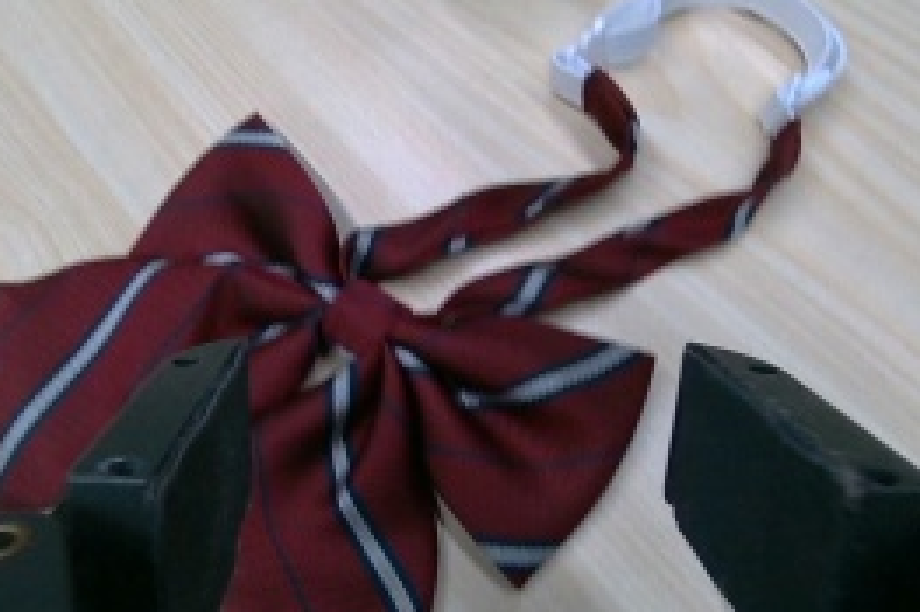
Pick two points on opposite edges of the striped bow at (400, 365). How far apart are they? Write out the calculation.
Real size ≈ 12.6 cm
Opposite edges: (180, 186), (581, 513)
Apparent size = √((581 − 180)² + (513 − 186)²) = 517 px
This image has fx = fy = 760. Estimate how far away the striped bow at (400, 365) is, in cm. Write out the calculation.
Distance from the camera = focal length × real size ÷ apparent size = 760 × 12.6 ÷ 517 = 18.5 cm
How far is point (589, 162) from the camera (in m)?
0.201
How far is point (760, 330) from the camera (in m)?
0.180
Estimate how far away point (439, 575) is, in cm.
16.4
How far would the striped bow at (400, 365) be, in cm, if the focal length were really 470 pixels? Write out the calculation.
Distance from the camera = focal length × real size ÷ apparent size = 470 × 12.6 ÷ 517 = 11.5 cm
